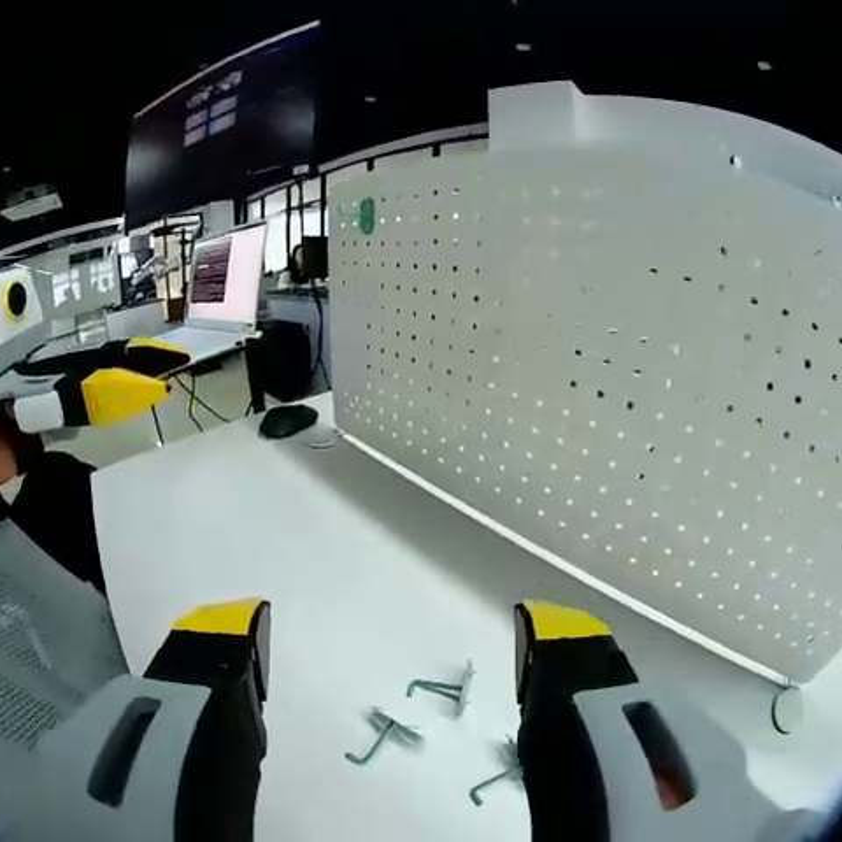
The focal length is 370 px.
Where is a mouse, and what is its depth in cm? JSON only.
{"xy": [281, 421], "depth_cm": 57.4}
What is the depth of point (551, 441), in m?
0.30
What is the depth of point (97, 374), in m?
0.15
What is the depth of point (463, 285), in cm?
31.5
